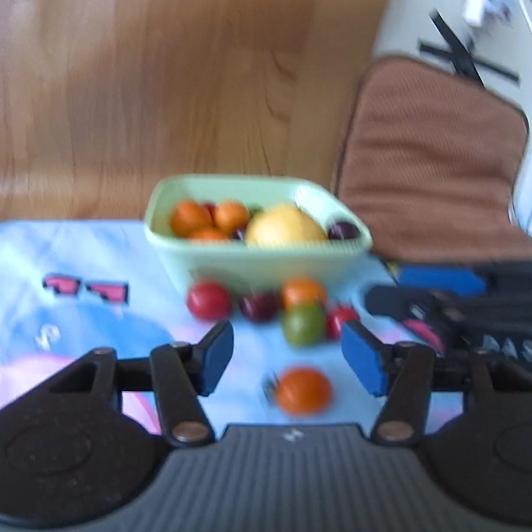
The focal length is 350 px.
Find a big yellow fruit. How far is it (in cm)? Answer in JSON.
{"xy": [284, 228], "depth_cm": 25.0}
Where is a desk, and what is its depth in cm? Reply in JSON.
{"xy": [5, 300], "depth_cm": 19.3}
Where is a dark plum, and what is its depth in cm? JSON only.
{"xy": [342, 230], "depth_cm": 26.3}
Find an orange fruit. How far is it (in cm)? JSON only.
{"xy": [303, 390], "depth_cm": 16.1}
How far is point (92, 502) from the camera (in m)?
0.034
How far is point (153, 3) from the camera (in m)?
0.265
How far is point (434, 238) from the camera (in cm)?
39.0
